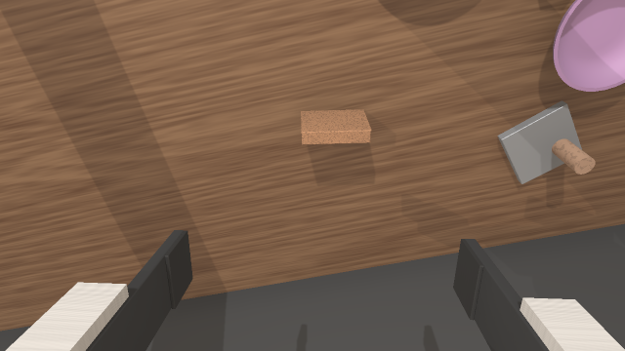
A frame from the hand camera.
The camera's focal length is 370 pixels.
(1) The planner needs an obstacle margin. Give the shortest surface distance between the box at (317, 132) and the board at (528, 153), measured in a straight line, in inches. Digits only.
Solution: 5.2
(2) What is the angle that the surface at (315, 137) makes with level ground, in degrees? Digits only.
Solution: 1
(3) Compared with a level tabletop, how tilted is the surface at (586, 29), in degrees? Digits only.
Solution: 0
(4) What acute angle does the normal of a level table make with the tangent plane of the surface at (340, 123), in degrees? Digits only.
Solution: 0
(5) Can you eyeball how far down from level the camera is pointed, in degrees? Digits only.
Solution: 57
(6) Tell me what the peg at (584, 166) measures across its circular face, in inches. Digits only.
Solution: 0.7
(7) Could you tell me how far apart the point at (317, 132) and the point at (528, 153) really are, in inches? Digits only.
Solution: 8.4
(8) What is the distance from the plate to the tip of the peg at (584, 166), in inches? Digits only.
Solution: 1.4
